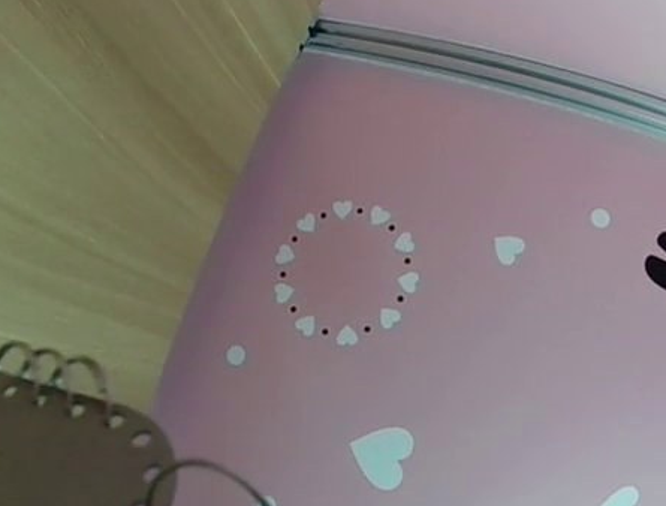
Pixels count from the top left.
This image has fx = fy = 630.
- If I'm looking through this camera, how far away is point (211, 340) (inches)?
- 28.4 in from the camera.
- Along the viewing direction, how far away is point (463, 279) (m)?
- It's 0.691 m away.
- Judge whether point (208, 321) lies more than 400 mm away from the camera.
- Yes
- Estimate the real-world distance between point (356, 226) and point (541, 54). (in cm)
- The distance is about 31.3 cm.
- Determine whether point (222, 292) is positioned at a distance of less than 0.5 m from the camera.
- No
